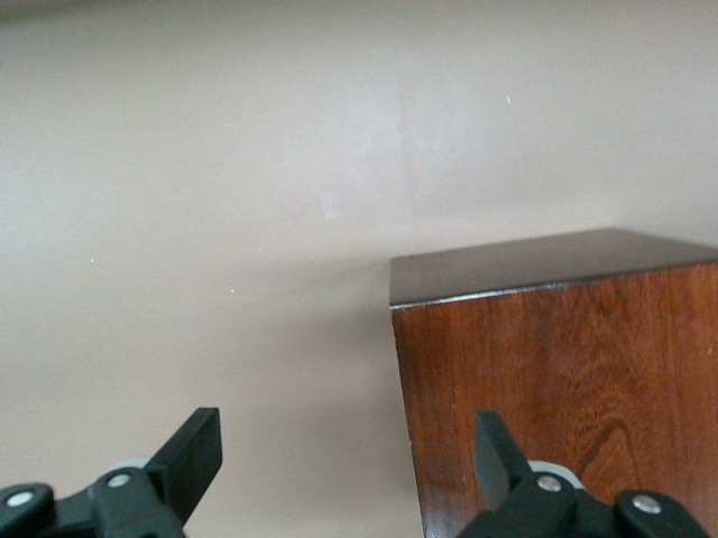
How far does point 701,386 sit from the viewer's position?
31.6cm

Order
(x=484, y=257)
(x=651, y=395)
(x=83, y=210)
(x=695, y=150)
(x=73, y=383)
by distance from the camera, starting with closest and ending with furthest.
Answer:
(x=651, y=395)
(x=484, y=257)
(x=695, y=150)
(x=83, y=210)
(x=73, y=383)

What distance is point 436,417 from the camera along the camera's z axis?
1.093ft

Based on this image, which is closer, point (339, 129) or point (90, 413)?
point (339, 129)

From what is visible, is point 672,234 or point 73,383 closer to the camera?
point 672,234

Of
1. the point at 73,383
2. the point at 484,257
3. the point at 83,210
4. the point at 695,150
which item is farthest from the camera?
the point at 73,383

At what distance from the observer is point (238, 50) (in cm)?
49.4

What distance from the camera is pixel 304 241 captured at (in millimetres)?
530

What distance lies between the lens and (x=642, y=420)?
0.32 metres

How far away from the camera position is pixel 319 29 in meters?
0.48

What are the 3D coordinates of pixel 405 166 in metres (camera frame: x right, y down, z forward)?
(0.050, -0.125, 0.506)

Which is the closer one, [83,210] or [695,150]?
[695,150]

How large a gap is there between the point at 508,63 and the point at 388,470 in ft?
1.71

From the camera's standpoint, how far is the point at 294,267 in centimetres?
53.6

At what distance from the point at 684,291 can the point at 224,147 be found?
1.551 ft

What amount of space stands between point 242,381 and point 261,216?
8.57 inches

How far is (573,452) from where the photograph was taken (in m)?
0.33

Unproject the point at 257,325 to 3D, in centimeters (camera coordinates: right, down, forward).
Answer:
(-13.4, 6.6, 55.3)

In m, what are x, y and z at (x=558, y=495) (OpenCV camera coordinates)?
(0.045, 0.051, 0.099)

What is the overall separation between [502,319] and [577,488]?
0.21 meters

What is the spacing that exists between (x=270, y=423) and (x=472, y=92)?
0.48 metres

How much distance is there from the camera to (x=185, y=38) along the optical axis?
1.624 ft

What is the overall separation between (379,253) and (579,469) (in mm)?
299
